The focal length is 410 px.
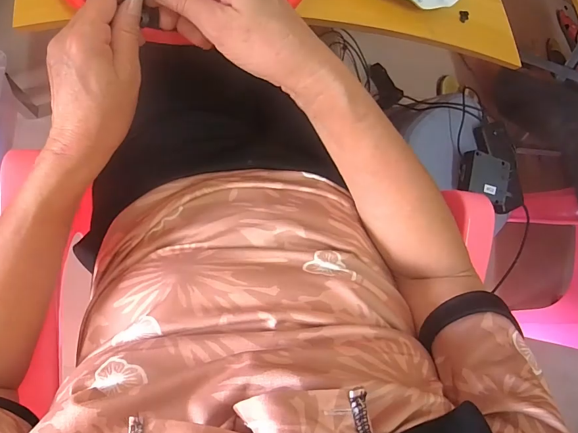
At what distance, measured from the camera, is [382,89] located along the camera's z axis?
96.6 cm

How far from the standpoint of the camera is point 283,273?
272mm

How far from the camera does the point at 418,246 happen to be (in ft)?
0.999

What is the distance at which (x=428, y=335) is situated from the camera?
271mm

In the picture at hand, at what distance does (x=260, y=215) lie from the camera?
30.1cm

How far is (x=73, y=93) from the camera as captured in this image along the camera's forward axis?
22.4 centimetres

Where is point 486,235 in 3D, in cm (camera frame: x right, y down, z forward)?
(22.1, 1.6, 41.3)

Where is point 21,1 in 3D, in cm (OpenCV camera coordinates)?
(-22.2, -20.5, 27.2)

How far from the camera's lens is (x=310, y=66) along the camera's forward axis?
0.786 ft

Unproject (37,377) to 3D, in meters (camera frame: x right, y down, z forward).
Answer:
(-0.208, 0.139, 0.279)

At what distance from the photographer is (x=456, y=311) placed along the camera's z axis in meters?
0.259

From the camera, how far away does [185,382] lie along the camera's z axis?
7.79 inches
